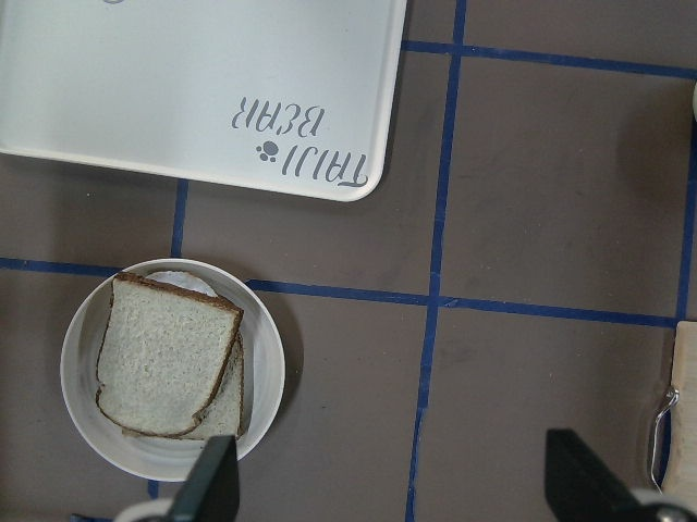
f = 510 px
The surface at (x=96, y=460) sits 47.8cm from the camera.
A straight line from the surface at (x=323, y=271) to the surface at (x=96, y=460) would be 28.0cm long.
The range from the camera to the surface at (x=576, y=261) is 47.9cm.
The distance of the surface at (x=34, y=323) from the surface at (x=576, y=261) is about 51.5cm.
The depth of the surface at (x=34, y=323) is 47.5cm.
